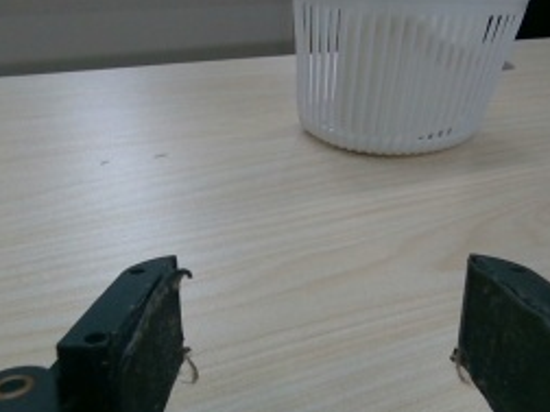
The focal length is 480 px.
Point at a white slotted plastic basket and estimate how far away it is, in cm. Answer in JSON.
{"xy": [400, 51], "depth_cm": 25.2}
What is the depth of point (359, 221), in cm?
23.8
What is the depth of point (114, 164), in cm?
27.9
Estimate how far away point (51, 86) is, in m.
0.394
